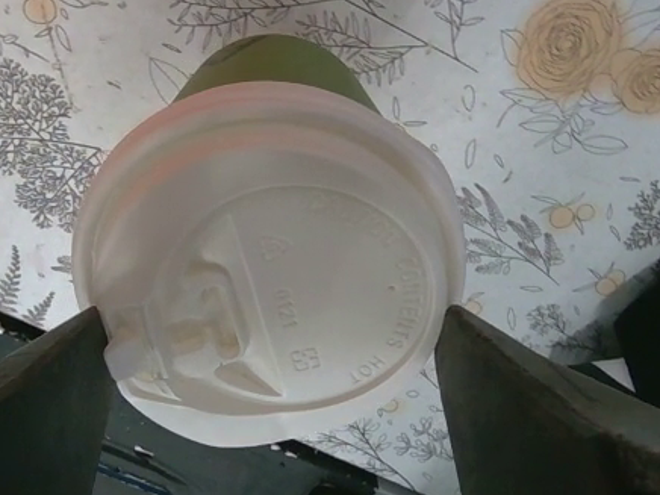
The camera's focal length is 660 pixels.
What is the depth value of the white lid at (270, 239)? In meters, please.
About 0.130 m.
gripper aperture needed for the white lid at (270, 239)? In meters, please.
I'd estimate 0.077 m.
